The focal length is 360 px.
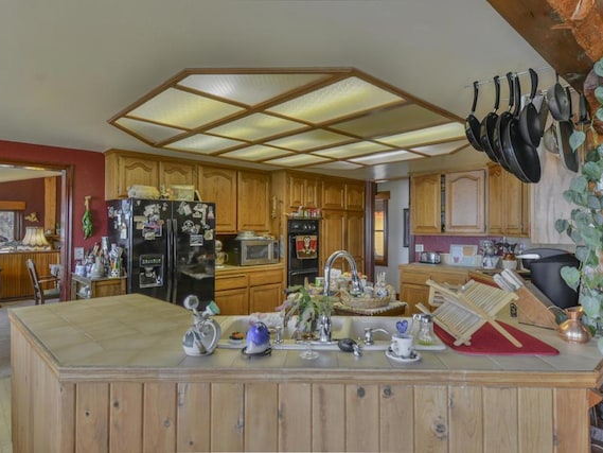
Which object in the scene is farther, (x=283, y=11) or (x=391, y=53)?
(x=391, y=53)

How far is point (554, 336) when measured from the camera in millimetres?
1415

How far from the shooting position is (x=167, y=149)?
3712mm

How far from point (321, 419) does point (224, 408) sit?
0.31 m

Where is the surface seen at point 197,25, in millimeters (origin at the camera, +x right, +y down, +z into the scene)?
(-446, -860, 1543)

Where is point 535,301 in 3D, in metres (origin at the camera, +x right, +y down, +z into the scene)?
(1.04, 0.33, 1.57)

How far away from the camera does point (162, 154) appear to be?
13.7 ft

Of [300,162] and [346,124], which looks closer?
[346,124]

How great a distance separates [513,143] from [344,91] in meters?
0.98

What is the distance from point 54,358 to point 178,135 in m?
2.23

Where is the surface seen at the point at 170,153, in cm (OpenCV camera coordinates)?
(-151, -84, 415)

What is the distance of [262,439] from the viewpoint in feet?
3.72

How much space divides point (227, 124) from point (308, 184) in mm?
2825

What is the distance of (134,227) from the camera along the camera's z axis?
360 cm

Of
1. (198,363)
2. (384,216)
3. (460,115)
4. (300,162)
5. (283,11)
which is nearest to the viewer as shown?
(198,363)

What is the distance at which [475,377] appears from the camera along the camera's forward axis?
110 cm

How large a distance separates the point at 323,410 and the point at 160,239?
313 centimetres

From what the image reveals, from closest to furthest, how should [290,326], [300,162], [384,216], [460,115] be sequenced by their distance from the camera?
[290,326] < [460,115] < [300,162] < [384,216]

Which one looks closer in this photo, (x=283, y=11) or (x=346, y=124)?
(x=283, y=11)

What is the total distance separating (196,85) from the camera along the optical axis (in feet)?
6.74

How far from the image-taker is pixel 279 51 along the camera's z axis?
5.68ft

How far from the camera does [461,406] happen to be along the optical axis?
1.11 metres

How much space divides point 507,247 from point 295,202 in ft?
9.15
